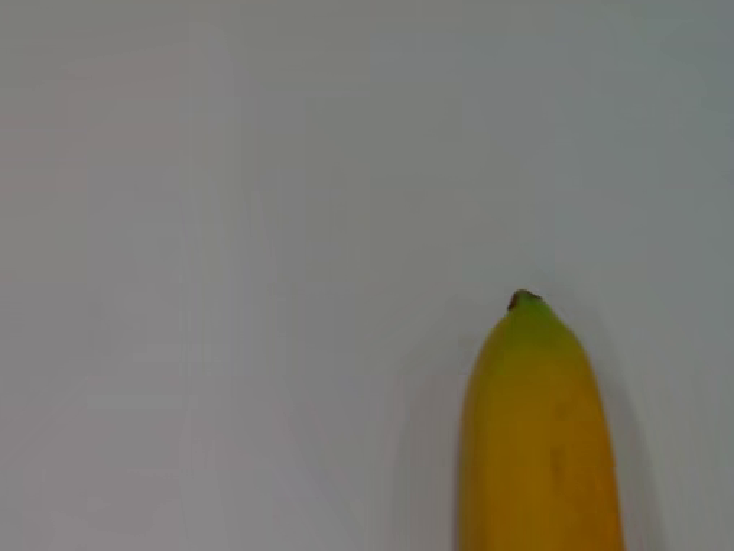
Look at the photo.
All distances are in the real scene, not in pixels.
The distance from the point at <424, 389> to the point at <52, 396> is 4.2 inches.
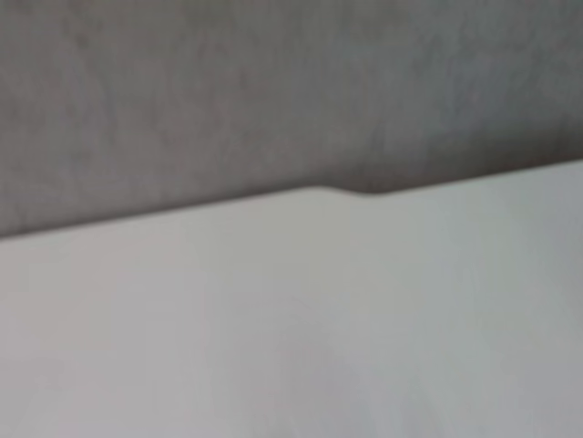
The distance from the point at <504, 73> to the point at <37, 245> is 15.1 inches.
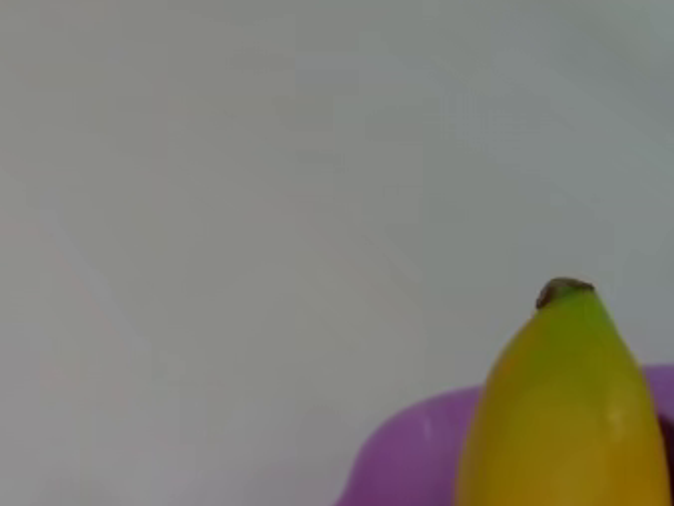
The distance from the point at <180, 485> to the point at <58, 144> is 5.0 inches.
